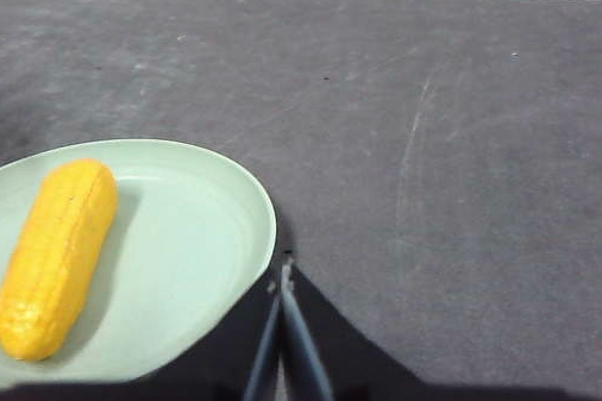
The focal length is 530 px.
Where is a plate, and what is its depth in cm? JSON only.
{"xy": [190, 237], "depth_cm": 31.6}
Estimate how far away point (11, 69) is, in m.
0.536
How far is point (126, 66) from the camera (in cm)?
53.8
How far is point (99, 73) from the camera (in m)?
0.525
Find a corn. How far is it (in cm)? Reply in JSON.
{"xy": [60, 255], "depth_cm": 25.6}
